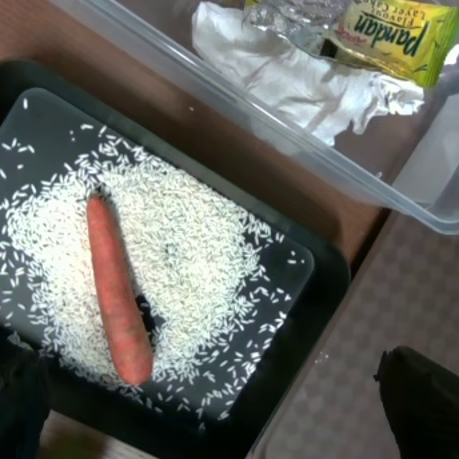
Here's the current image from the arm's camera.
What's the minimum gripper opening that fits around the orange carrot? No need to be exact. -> 1 in
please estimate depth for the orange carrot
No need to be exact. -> 12 in
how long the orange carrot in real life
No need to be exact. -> 5 in
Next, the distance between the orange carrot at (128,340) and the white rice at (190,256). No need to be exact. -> 3 in
